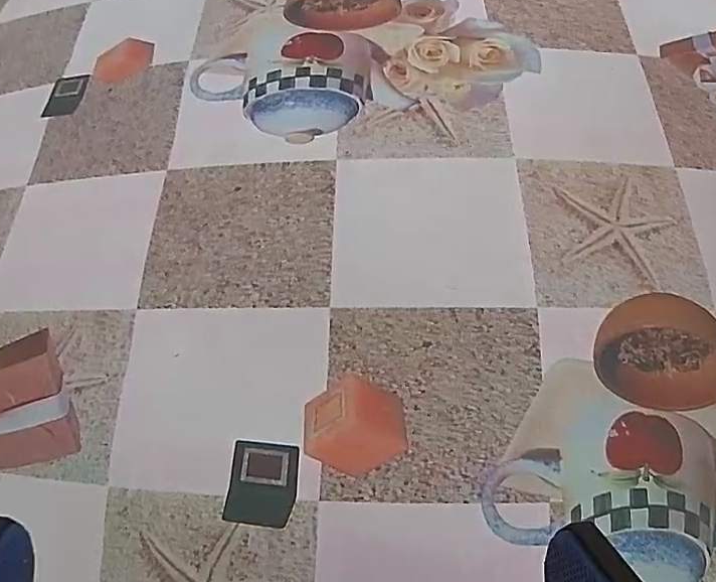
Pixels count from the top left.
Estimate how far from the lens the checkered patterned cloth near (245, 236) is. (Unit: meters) About 0.215 meters.
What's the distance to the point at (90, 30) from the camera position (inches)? About 11.0 inches.
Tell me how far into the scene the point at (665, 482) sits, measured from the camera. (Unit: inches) About 6.5 inches.
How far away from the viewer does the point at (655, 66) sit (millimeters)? About 241 millimeters.
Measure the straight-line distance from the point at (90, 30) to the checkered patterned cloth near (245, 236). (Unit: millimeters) About 165 millimeters.
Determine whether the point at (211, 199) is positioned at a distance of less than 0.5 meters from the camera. Yes.
